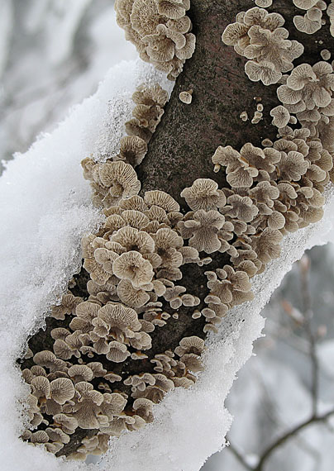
how far away is the pale beige mushroom at (203, 230) from the brown fungus cluster at (263, 45)
Measure in centimeters. Reply in plain English.
=> Estimated: 9 cm.
Give me the range from the camera to the pale beige mushroom at (203, 230). Measure in centimeters. Reply in plain English.
=> Roughly 33 cm.
Checking: how far is the brown fungus cluster at (263, 45) from my camera right now (centimeters)? Reply in plain English.
=> Around 32 cm.
Distance of point (326, 7) from camera < 16 cm?
=> Nope
How far apart, point to point, are point (33, 229) and point (326, 7) (centimeters)? Reply in plain English.
=> 18 cm
